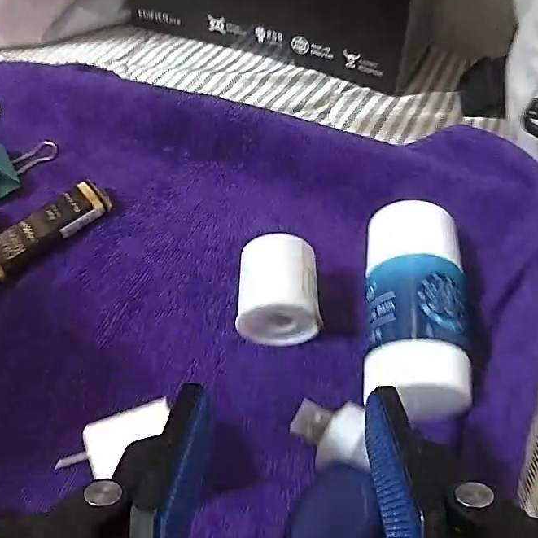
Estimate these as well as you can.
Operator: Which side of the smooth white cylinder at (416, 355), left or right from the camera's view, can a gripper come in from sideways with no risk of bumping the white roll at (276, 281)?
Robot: right
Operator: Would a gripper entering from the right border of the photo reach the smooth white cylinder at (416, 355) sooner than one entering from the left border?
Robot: yes
